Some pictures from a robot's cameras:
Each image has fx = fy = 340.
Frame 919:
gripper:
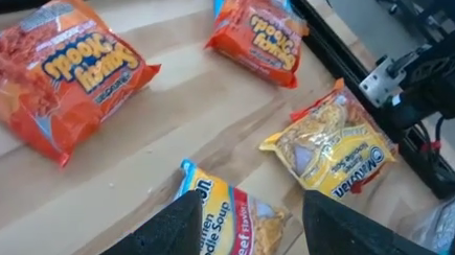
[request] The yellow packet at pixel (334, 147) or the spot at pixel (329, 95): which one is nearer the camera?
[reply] The yellow packet at pixel (334, 147).
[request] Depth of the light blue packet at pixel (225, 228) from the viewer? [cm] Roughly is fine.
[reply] Around 29 centimeters.
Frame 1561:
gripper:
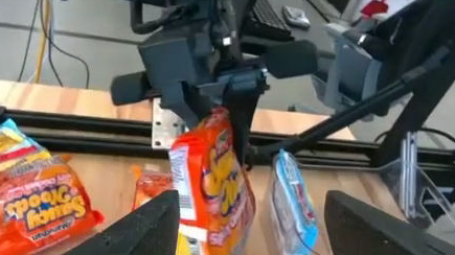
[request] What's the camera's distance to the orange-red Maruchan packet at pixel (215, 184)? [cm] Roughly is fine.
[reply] Around 23 centimeters.
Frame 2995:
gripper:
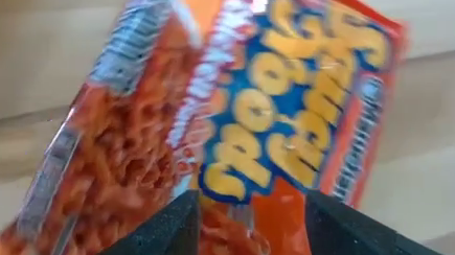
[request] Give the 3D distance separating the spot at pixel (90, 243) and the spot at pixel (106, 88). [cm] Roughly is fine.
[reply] Around 5 centimeters.
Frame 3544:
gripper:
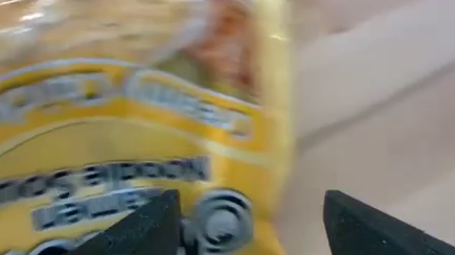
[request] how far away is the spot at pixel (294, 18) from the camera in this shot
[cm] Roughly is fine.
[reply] Around 16 centimeters.
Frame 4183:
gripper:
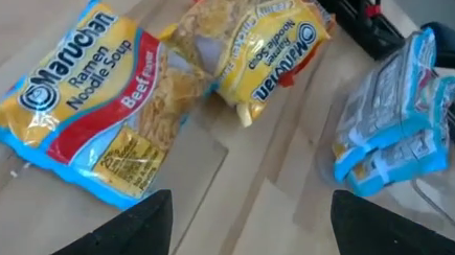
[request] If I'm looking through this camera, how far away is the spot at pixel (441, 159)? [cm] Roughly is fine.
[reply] Around 29 centimeters.
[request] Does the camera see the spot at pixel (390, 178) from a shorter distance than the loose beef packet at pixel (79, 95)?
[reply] No.
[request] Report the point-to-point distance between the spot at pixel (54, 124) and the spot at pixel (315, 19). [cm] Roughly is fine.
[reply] Around 26 centimeters.
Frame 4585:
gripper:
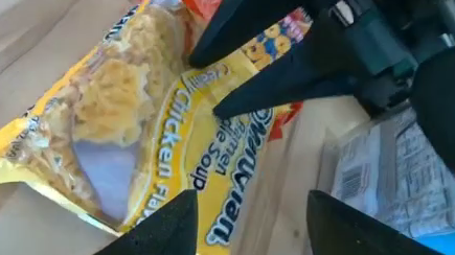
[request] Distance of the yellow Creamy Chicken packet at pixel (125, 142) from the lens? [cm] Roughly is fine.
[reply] Around 13 centimeters.
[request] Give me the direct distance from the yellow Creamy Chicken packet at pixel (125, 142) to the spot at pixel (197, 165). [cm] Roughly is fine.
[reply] Around 3 centimeters.
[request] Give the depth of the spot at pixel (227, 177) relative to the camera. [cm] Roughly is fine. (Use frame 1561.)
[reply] Around 26 centimeters.
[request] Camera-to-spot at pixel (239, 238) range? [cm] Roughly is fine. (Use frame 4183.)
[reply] Around 28 centimeters.
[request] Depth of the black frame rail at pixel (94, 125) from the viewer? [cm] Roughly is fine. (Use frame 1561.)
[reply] Around 56 centimeters.
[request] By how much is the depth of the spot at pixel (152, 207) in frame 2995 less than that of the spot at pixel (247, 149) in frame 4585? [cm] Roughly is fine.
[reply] 8 centimeters.
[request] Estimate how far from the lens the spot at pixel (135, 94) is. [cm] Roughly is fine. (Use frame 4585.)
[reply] Around 14 centimeters.
